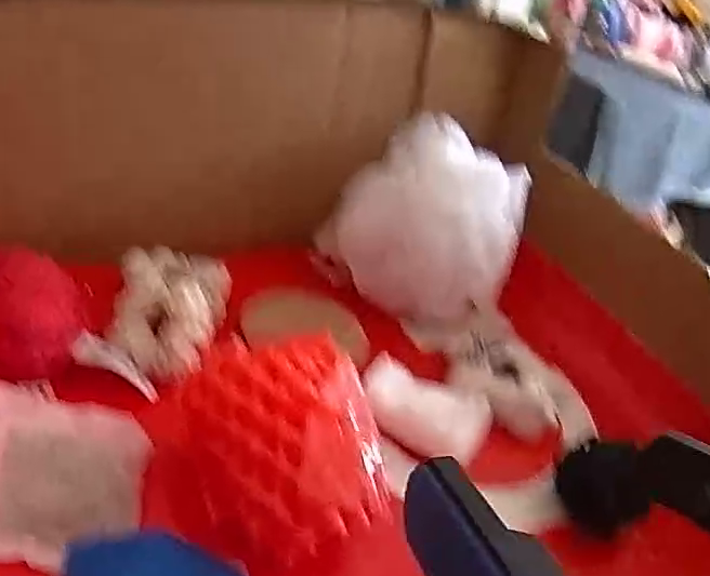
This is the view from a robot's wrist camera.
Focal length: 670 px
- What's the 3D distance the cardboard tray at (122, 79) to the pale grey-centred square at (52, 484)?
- About 17.0cm, straight-line.
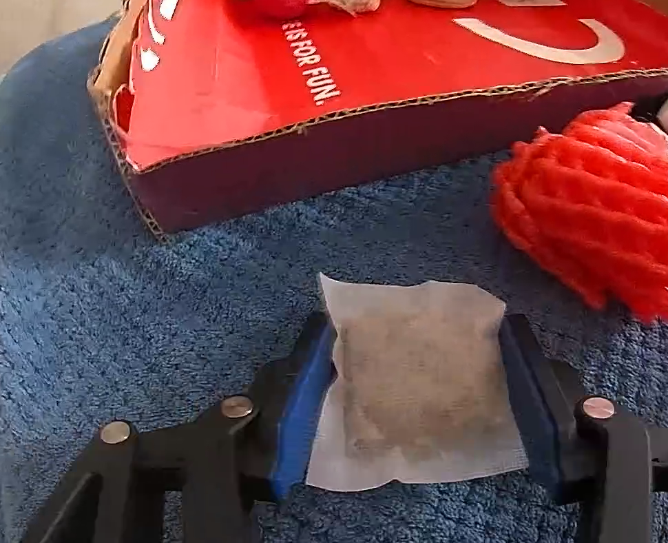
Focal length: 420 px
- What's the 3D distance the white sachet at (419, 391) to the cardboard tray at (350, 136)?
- About 7.7cm, straight-line.
